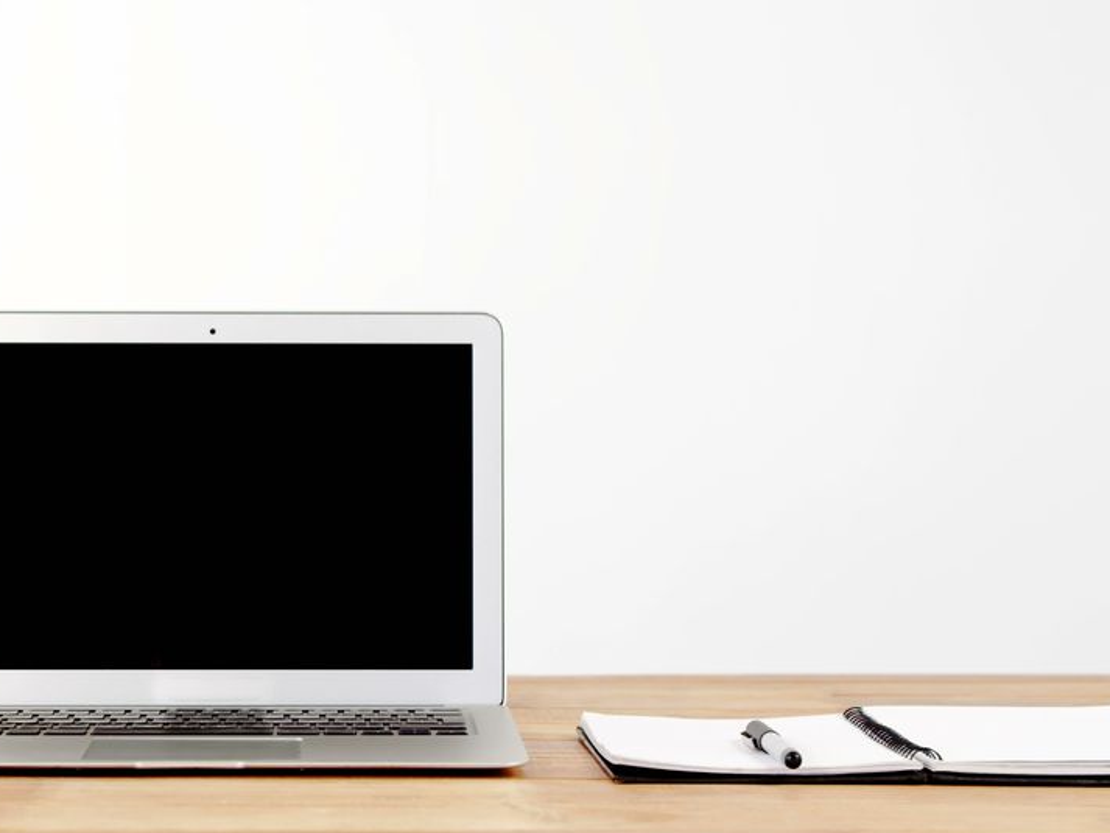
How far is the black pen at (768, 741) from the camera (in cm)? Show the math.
Edges: (744, 726), (802, 764)
True size across the line of sight ≈ 4.5 cm
Apparent size = √((802 - 744)² + (764 - 726)²) = 69 px
Focal length ≈ 1270 px
Depth = focal length · true size / apparent size = 1270 · 4.5 / 69 = 82.8 cm
